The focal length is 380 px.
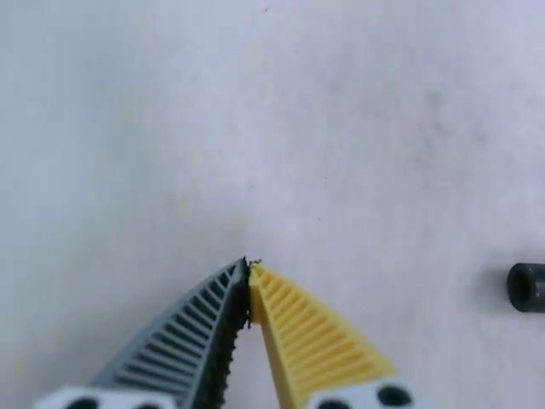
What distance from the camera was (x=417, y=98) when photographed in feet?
0.584

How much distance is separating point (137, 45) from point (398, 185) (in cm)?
14.2

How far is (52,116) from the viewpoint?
182 mm

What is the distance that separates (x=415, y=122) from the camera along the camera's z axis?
6.87 inches

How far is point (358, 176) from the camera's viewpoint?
168 millimetres

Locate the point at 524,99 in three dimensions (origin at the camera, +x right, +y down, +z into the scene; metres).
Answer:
(0.115, -0.049, 0.176)

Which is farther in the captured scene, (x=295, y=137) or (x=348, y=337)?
(x=295, y=137)

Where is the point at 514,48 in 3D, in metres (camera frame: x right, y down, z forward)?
(0.116, -0.076, 0.185)

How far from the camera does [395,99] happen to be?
0.178 metres

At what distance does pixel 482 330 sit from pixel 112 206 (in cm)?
15.9

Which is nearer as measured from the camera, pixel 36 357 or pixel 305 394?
pixel 305 394

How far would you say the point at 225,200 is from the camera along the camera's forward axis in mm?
167

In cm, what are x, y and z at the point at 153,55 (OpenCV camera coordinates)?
(-5.9, -7.3, 18.9)

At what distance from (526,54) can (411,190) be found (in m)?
0.092

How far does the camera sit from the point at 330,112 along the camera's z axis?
0.177 m

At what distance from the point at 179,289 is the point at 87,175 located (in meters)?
0.067

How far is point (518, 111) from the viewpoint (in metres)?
0.175

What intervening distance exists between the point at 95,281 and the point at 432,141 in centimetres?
15.6

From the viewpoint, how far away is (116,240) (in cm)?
16.4

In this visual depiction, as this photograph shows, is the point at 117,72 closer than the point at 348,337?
No

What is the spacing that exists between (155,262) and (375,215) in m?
0.094
